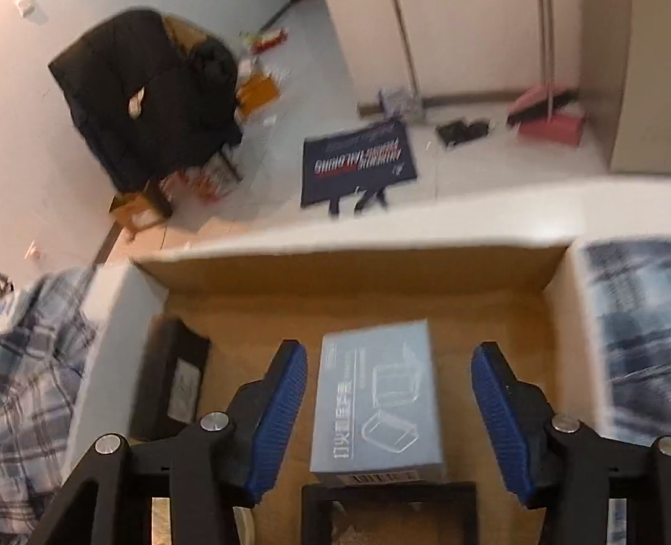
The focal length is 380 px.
[request] What's the z-distance of point [95, 261] from the camera in cm? Leave out the unit.
[reply] 163.4
[request] Report the depth value at point [362, 303]. [cm] Leave out the unit.
[reply] 18.7
[request] Which is closer to the camera if you compare point [119, 424] and point [368, 508]?
[reply] point [368, 508]
